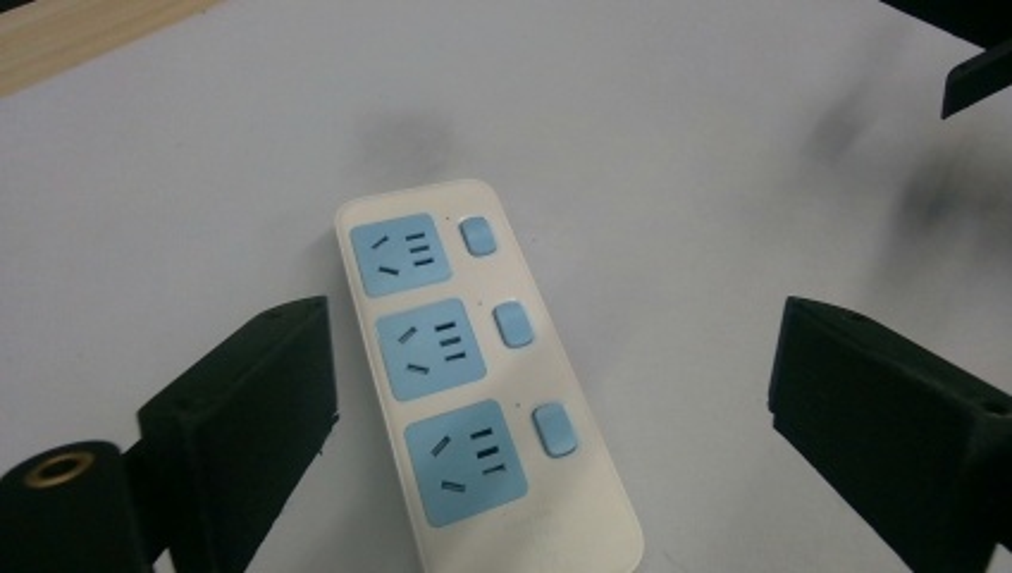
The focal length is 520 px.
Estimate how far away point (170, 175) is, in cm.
24.5
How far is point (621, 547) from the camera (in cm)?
16.7
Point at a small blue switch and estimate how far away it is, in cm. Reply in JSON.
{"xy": [552, 423], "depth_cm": 18.3}
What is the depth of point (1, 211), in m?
0.22
